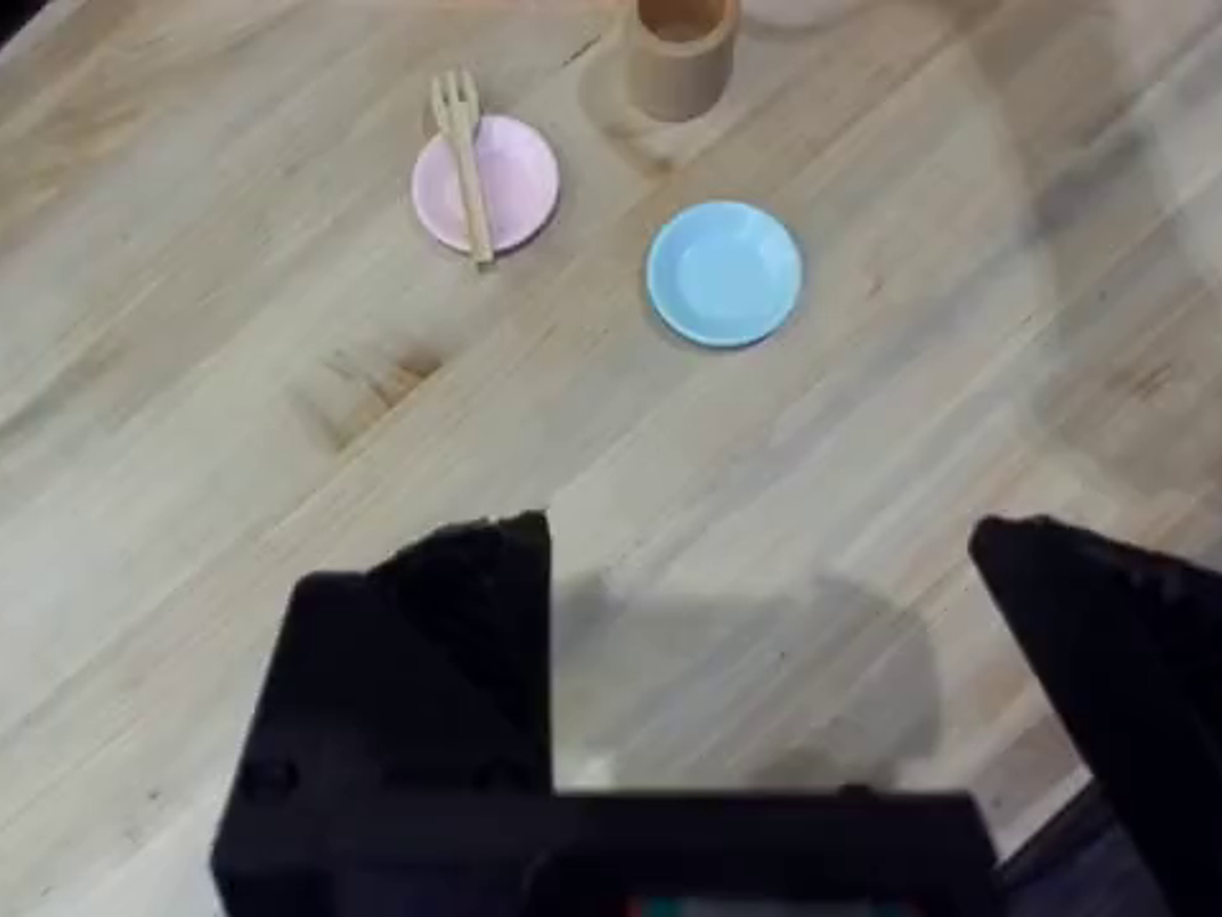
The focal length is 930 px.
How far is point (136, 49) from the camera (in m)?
0.540
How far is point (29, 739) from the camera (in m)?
0.465
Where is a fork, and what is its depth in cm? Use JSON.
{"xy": [467, 166], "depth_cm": 50.1}
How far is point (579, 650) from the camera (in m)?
0.455
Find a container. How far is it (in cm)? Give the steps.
Pixel: (681, 52)
Edge pixels: (622, 62), (731, 62)
Size in the image = 731 − 622 = 109 px
Real size ≈ 5.6 cm
Depth = focal length × real size ÷ size in the image = 930 × 5.6 ÷ 109 = 47.8 cm
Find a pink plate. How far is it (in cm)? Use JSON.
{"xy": [518, 189], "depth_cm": 49.9}
